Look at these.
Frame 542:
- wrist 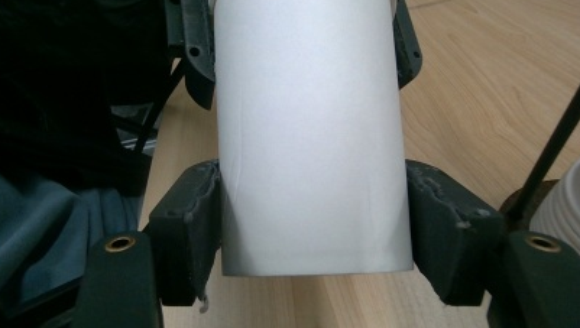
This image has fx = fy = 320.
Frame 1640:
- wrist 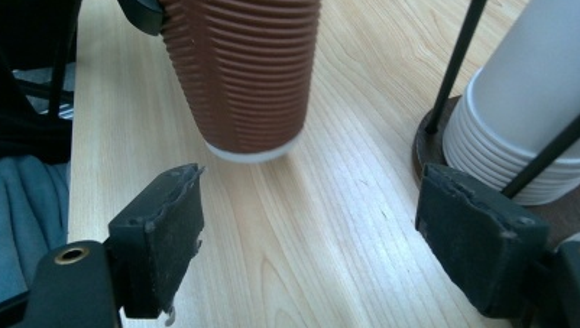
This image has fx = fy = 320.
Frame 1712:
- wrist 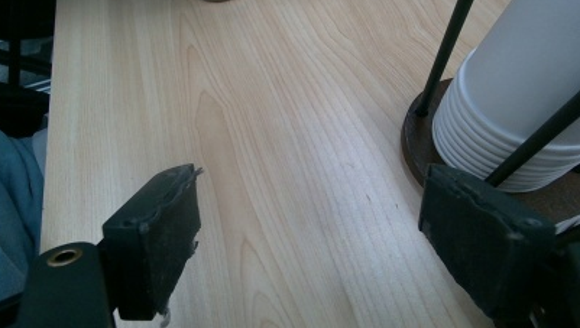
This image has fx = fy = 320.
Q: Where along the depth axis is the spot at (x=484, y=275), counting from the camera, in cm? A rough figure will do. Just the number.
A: 7
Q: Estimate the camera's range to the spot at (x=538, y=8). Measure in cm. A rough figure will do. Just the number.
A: 12
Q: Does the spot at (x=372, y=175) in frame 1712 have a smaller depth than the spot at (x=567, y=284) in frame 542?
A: no
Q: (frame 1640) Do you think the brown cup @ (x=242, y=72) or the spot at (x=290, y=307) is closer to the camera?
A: brown cup @ (x=242, y=72)
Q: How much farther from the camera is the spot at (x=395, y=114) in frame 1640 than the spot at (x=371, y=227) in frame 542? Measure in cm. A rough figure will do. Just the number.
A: 17
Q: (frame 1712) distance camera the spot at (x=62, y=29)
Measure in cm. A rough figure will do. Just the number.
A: 30
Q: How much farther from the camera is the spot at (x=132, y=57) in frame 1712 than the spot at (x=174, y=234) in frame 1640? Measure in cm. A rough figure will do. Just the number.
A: 20
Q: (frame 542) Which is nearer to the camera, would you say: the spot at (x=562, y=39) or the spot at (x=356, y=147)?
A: spot at (x=356, y=147)
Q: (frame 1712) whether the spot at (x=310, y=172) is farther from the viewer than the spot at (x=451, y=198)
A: yes
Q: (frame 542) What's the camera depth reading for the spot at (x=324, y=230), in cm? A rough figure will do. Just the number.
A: 8
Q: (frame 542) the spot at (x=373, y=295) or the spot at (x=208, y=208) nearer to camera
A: spot at (x=208, y=208)
